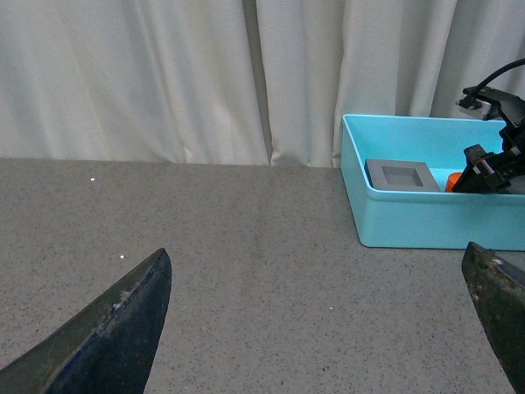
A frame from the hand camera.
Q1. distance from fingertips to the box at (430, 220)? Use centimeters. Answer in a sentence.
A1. The gap between the jaw tips and the box at (430, 220) is about 39.9 cm.

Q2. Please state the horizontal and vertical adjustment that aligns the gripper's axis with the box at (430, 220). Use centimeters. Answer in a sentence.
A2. The alignment correction needed for the box at (430, 220) in gripper coordinates is 18.8 cm to the right and 19.1 cm down.

